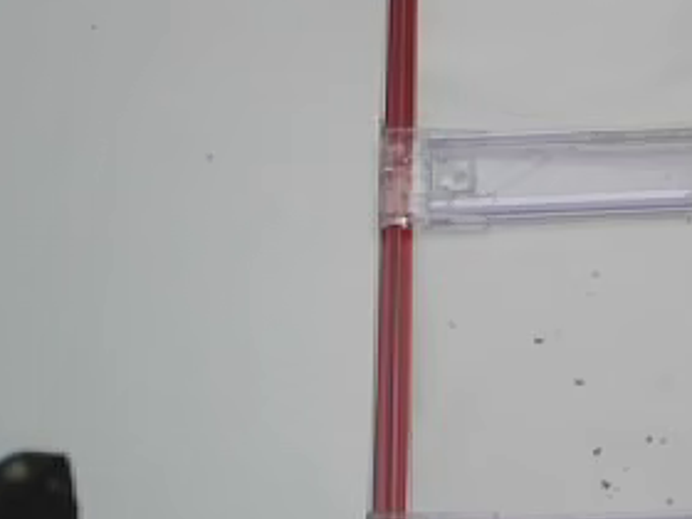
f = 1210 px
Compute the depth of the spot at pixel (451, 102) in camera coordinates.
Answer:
42.6 centimeters
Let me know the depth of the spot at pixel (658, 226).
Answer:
38.6 centimeters
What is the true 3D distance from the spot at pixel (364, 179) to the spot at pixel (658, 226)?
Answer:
10.0 centimeters
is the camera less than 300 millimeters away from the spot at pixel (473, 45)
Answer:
No
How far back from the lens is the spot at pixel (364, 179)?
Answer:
41.3 centimeters
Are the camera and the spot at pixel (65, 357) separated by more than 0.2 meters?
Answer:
Yes
